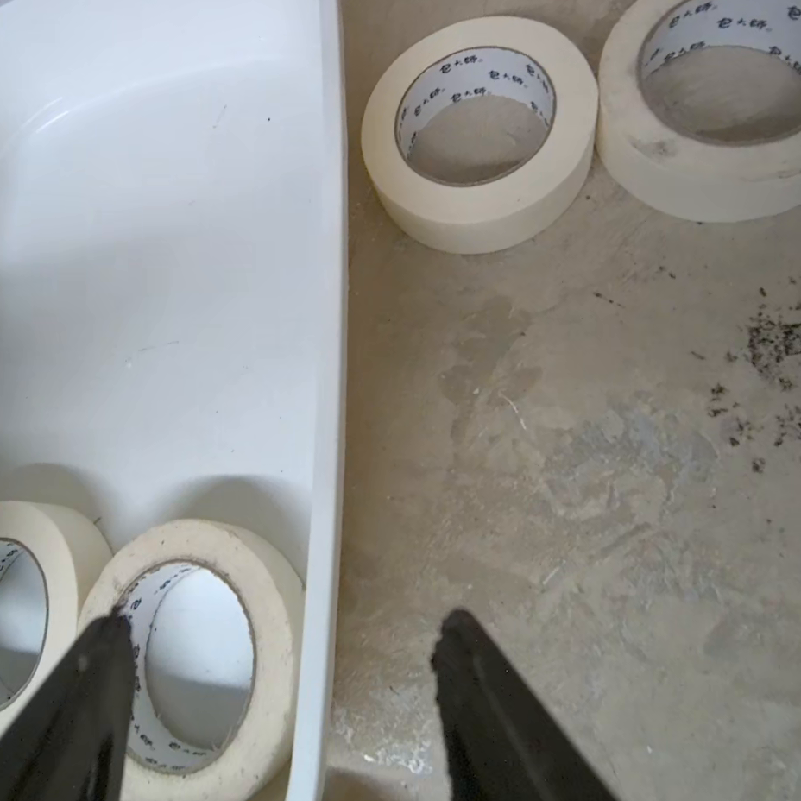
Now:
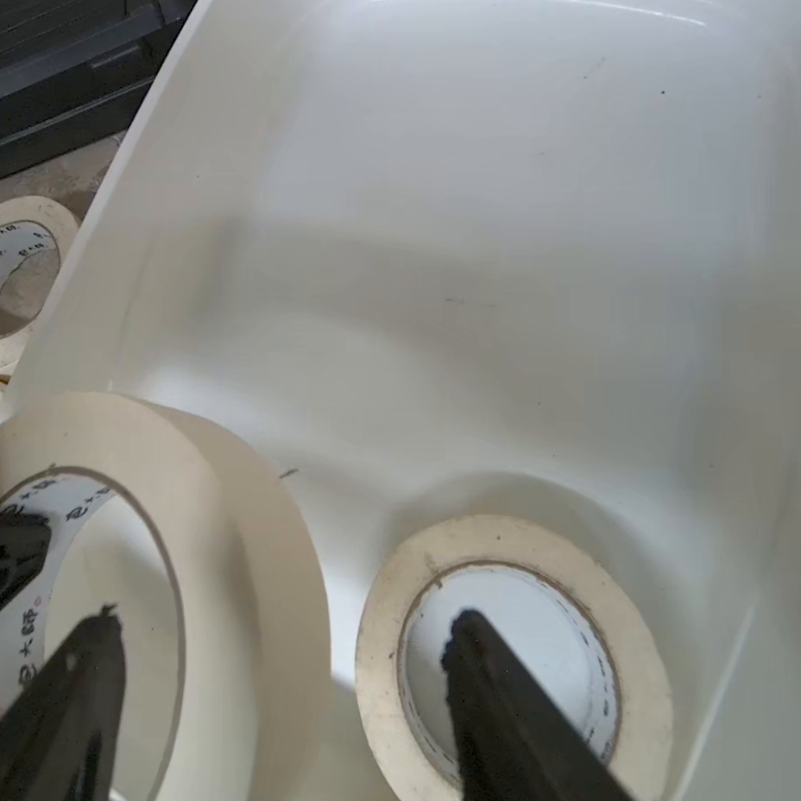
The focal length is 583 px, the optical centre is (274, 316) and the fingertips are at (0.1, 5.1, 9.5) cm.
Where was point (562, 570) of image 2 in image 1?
[207, 550]
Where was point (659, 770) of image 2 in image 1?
[286, 687]
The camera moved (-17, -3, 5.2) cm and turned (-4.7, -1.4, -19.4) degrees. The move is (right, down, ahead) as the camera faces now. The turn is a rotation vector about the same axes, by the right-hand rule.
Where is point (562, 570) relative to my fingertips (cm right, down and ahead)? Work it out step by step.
In image 1: (207, 550)
Lens distortion: small
Without the rotation = (207, 550) rotated by (4.7, 1.4, 19.4) degrees = (159, 465)
Disparity in x = 159 - 562 = -403 px
Pixels from centre = 159 - 274 = -115 px
Depth = (focal length * move right - pixels from centre * move ahead) / disparity = (583 * (-17) - (-115) * 5.2) / (-403) = (-9911 - (-598)) / (-403) = -9313 / (-403) = 23.1 cm
Right of the camera ≈ 11.4 cm
Down from the camera ≈ 9.4 cm
Offset = (right, down, depth) - fingertips = (11.4, 9.4, 23.1) - (0.1, 5.1, 9.5) = (11.3, 4.3, 13.6) cm
Between the fingers? no
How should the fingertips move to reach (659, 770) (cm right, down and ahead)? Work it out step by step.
In image 1: (286, 687)
Lens distortion: small
Without the rotation = (286, 687) rotated by (4.7, 1.4, 19.4) degrees = (189, 610)
Disparity in x = 189 - 659 = -470 px
Pixels from centre = 189 - 274 = -85 px
Depth = (focal length * move right - pixels from centre * move ahead) / disparity = (583 * (-17) - (-85) * 5.2) / (-470) = (-9911 - (-442)) / (-470) = -9469 / (-470) = 20.1 cm
Right of the camera ≈ 13.3 cm
Down from the camera ≈ 14.6 cm
Offset = (right, down, depth) - fingertips = (13.3, 14.6, 20.1) - (0.1, 5.1, 9.5) = (13.2, 9.5, 10.6) cm
Between the fingers? no
